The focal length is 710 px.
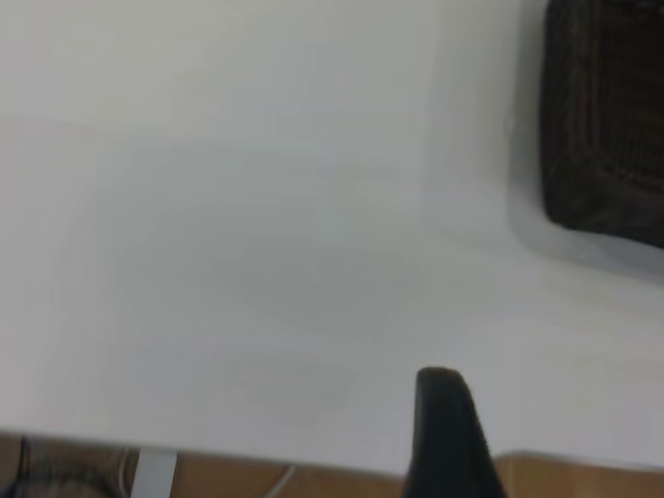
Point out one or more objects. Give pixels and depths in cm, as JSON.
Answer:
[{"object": "black basket", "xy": [624, 105], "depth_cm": 60.1}]

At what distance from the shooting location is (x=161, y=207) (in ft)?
1.69

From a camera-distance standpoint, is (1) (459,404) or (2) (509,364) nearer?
(1) (459,404)

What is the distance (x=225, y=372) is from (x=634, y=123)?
39.2 cm

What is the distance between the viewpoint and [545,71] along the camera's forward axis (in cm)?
58.8

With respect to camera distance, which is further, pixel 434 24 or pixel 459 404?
pixel 434 24

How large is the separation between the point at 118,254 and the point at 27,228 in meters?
0.07

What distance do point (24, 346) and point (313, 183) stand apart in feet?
0.76

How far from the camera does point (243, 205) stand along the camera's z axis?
0.53 meters

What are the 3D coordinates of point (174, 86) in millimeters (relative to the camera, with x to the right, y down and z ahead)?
(-125, -130, 563)

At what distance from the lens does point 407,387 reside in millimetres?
481

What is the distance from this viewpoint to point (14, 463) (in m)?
1.10

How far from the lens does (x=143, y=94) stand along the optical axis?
0.56 m

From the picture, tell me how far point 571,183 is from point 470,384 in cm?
15.8

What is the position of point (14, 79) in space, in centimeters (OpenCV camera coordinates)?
(-24.4, -13.1, 54.8)

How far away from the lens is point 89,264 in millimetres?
491

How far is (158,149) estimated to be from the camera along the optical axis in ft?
1.76
